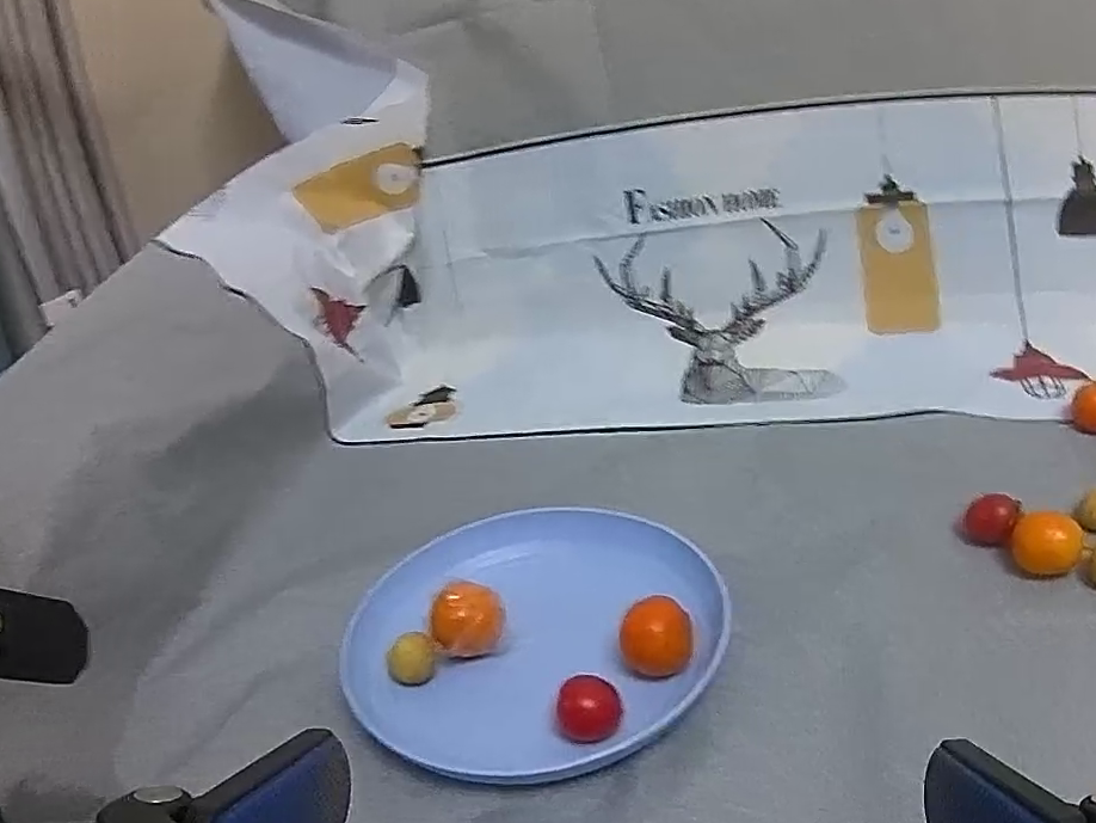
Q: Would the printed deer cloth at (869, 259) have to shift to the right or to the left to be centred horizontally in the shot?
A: left
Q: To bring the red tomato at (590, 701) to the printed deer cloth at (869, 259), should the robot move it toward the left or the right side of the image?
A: right
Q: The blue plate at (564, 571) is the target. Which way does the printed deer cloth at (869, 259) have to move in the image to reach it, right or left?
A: left
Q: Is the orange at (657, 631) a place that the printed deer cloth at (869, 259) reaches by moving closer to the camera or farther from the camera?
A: closer
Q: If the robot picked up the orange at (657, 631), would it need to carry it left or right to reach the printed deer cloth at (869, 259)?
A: right
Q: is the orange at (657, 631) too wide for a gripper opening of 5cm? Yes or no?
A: no
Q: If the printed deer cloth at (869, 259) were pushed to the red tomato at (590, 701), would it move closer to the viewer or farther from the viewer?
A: closer
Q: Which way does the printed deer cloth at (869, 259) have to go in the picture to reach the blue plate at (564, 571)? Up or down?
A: down
